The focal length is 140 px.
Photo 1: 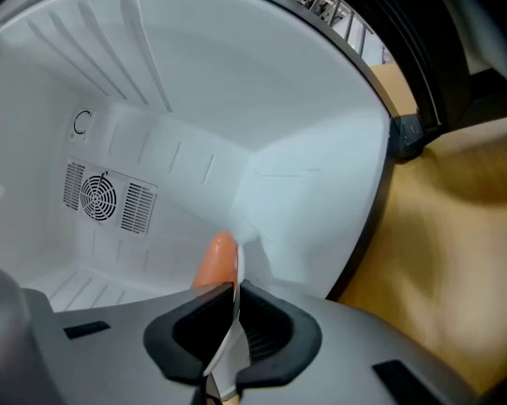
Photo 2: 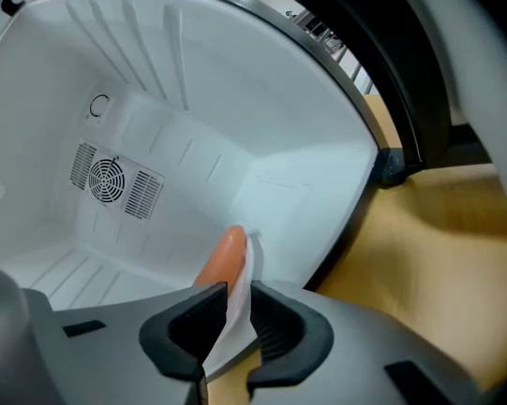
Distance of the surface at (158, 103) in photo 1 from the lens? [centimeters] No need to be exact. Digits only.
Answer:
15
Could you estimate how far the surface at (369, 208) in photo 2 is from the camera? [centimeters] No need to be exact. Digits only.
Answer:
12
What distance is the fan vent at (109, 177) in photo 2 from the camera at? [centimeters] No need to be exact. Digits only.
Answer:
18
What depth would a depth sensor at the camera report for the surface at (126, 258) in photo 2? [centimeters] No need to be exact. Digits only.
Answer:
22
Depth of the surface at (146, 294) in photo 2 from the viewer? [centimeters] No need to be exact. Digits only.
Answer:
20
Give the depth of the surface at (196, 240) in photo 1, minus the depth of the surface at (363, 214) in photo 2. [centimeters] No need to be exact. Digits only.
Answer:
12
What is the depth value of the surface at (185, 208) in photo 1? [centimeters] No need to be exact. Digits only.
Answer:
23
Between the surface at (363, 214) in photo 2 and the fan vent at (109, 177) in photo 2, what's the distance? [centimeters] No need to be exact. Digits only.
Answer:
37
